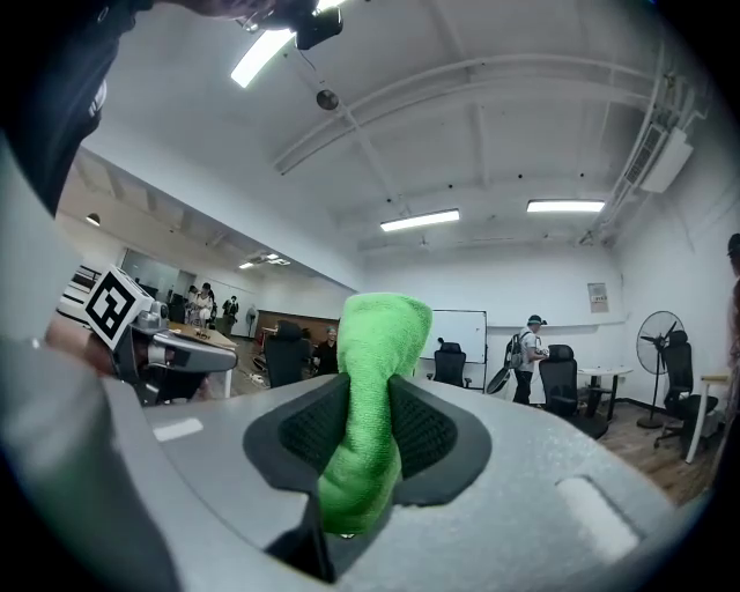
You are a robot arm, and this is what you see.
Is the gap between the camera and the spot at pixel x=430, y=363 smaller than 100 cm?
no
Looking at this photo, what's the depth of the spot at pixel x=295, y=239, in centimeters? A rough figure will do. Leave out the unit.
263
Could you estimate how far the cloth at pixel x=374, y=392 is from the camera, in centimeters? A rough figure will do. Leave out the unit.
9
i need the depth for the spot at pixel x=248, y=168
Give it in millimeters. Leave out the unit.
1822
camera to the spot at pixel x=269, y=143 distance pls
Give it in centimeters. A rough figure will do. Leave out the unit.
187
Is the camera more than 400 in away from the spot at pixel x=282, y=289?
no
